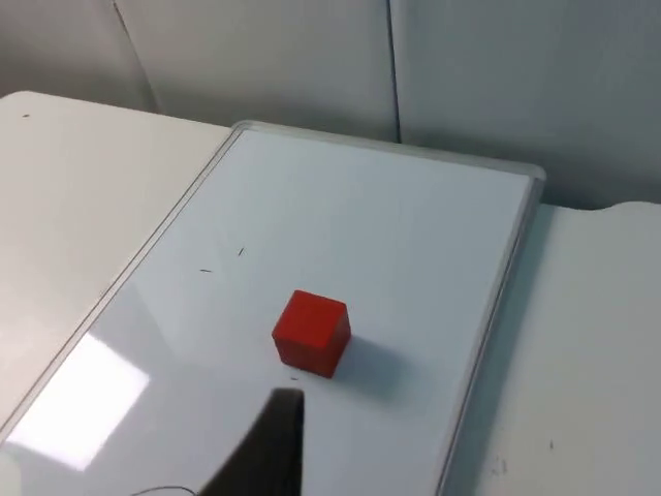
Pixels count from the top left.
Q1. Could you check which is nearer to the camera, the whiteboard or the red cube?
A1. the red cube

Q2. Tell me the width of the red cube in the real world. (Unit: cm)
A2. 6.6 cm

